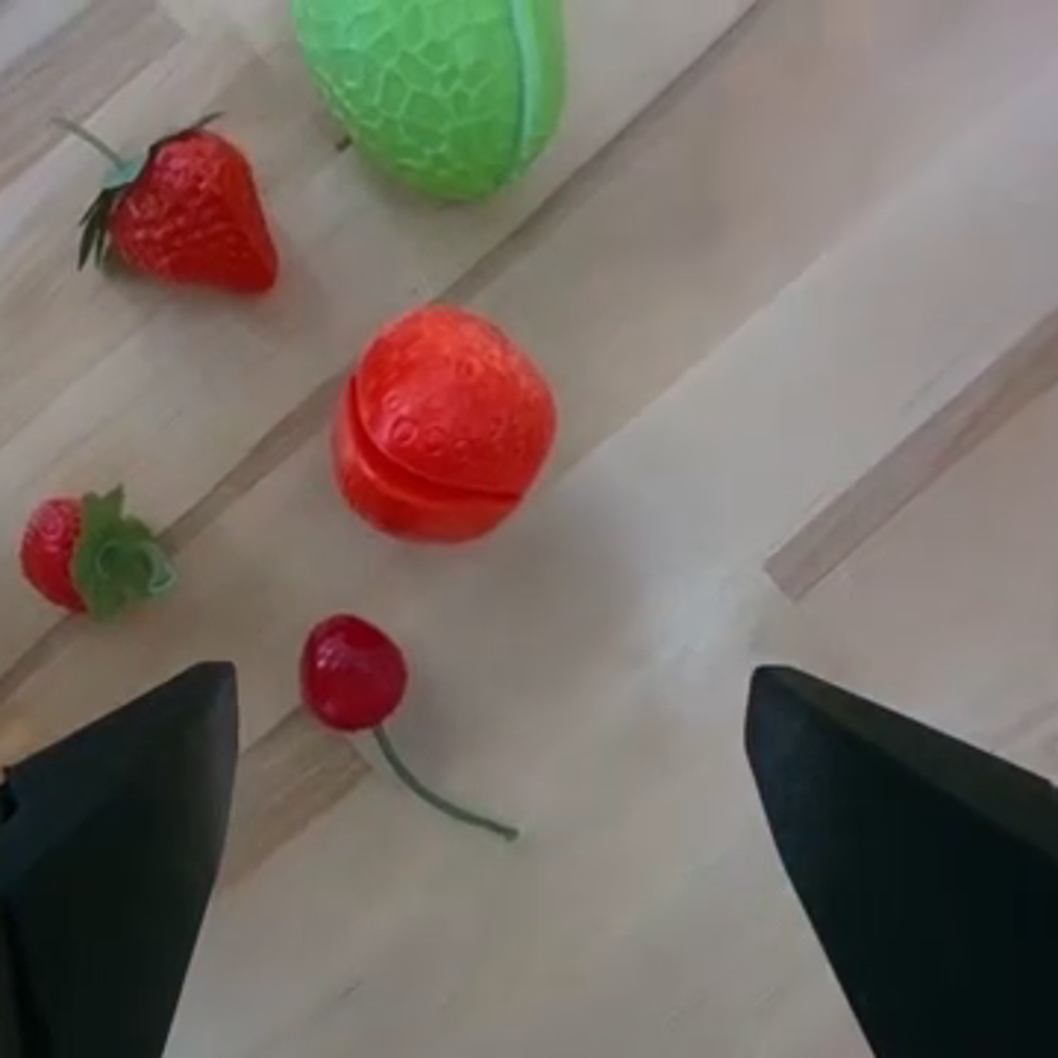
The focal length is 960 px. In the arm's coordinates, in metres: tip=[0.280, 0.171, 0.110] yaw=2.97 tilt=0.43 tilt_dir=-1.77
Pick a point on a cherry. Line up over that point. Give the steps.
Cherry: at (354, 674)
Spot straight below the gripper: (452, 660)
Error right in the picture ≈ -0.021 m
Error up in the picture ≈ -0.003 m
Picture right, in the arm's axes = (cos(yaw), sin(yaw)) = (cos(2.97), sin(2.97)) = (-0.985, 0.171)
Picture up, in the arm's axes = (-sin(yaw), cos(yaw)) = (-0.171, -0.985)
Move = error right × picture right + error up × picture up = -0.021 × (-0.985, 0.171) + (-0.003) × (-0.171, -0.985) = (0.021, -0.001) m
Goal = tip + move = (0.280, 0.171) + (0.021, -0.001) = (0.301, 0.170) m
Length of the move = √(0.021² + (-0.001)²) = 0.021 m
Lined up to begin with (within 0.02 m)? 0.021 ≥ 0.02, so no
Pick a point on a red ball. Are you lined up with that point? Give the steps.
Red ball: at (448, 427)
Spot straight below the gripper: (452, 660)
Error right in the picture ≈ -0.003 m
Error up in the picture ≈ 0.044 m
Picture right, in the arm's axes = (cos(yaw), sin(yaw)) = (cos(2.97), sin(2.97)) = (-0.985, 0.171)
Picture up, in the arm's axes = (-sin(yaw), cos(yaw)) = (-0.171, -0.985)
Move = error right × picture right + error up × picture up = -0.003 × (-0.985, 0.171) + 0.044 × (-0.171, -0.985) = (-0.005, -0.044) m
Goal = tip + move = (0.280, 0.171) + (-0.005, -0.044) = (0.275, 0.127) m
Length of the move = √((-0.005)² + (-0.044)²) = 0.044 m
Lined up (within 0.02 m)? 0.044 ≥ 0.02, so no
